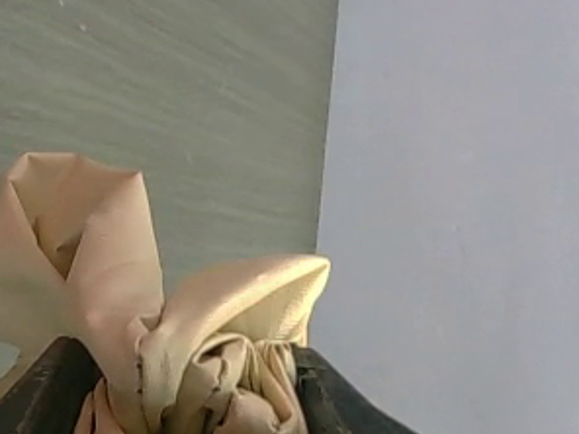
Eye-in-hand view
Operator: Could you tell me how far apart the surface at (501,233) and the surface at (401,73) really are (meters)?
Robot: 0.196 m
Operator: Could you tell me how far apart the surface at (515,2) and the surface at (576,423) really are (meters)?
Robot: 0.412 m
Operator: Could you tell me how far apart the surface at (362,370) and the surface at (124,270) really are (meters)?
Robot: 0.707 m
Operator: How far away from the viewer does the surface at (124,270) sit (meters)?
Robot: 0.124 m
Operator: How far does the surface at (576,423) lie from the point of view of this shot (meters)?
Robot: 0.733 m
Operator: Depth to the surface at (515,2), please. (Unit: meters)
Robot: 0.800 m
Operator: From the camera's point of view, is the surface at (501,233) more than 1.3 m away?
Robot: no
